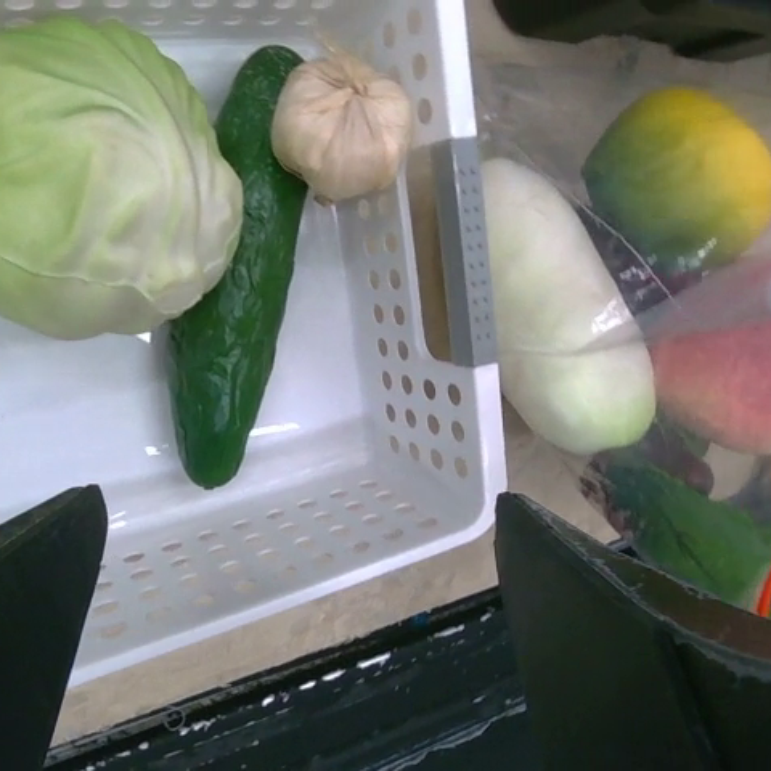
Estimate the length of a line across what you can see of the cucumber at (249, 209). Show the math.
Physical size ≈ 16.7 cm
Opposite edges: (192, 479), (284, 48)
Apparent size = sqrt((284 - 192)^2 + (479 - 48)^2) = 441 px
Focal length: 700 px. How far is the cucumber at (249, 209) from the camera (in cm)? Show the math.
Distance from the camera = focal length * physical size / apparent size = 700 * 16.7 / 441 = 26.5 cm
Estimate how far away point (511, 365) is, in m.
0.274
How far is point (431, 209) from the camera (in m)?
0.252
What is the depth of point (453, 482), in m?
0.275
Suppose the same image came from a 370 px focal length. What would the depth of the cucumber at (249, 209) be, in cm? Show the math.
Distance from the camera = focal length * physical size / apparent size = 370 * 16.7 / 441 = 14.0 cm
